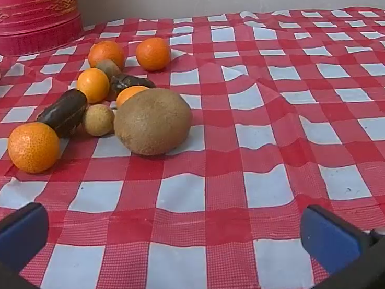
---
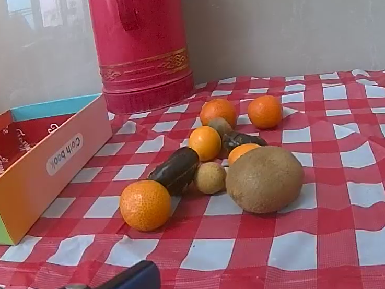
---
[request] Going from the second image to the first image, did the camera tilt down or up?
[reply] down
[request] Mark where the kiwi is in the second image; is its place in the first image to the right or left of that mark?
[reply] left
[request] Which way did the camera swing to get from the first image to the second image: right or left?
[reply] left
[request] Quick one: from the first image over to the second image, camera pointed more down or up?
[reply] up
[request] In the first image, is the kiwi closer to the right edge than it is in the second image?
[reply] no
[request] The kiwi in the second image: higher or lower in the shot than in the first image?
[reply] lower
